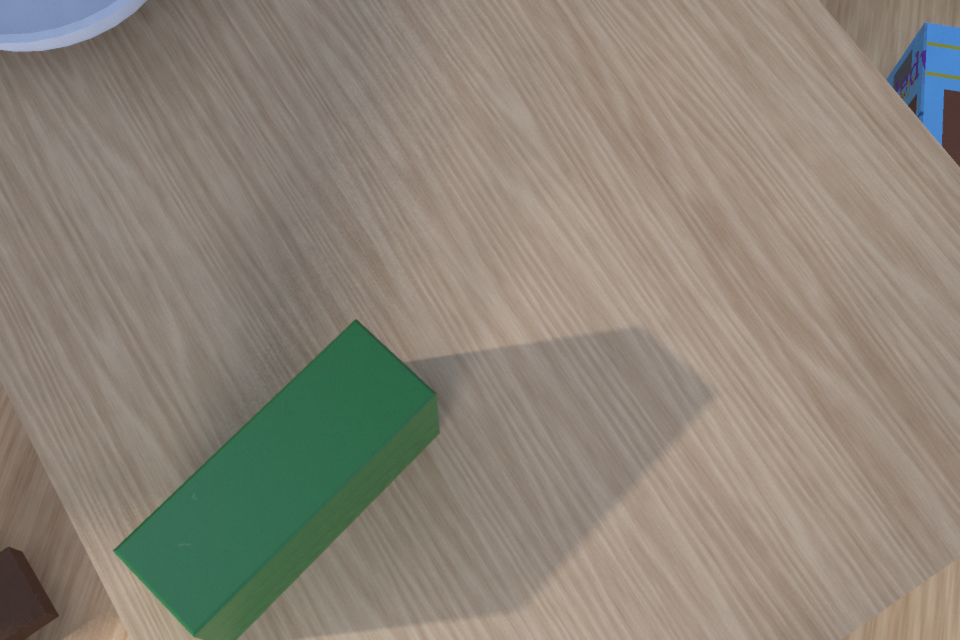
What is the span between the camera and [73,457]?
0.311 metres

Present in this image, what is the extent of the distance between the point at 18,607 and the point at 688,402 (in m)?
0.343

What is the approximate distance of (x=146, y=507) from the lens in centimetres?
30.7

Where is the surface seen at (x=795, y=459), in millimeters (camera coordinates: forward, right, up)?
(314, 88, -39)

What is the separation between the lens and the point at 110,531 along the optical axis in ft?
1.000

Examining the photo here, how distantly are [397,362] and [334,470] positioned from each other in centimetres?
3.1

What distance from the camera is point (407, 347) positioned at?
0.323 metres

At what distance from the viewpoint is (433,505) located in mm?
308

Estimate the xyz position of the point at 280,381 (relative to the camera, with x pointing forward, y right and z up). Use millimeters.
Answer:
(319, -57, -17)

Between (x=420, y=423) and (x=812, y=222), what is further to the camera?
(x=812, y=222)

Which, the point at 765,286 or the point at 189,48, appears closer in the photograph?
the point at 765,286

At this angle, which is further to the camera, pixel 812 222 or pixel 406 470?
pixel 812 222

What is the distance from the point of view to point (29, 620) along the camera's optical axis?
504mm

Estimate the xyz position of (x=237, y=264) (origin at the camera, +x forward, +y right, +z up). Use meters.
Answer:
(0.331, -0.071, 0.016)

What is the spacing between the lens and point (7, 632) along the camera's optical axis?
1.648ft

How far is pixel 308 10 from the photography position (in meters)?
0.360

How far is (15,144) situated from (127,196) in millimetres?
40

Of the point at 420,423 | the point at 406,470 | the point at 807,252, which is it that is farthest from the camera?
the point at 807,252

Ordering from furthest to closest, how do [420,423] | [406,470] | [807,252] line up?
[807,252]
[406,470]
[420,423]

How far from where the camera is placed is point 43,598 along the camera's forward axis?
0.516 metres

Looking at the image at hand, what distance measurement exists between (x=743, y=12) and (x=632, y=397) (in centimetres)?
13.5

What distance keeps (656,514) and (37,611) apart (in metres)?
0.326

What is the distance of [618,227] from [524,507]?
89 mm
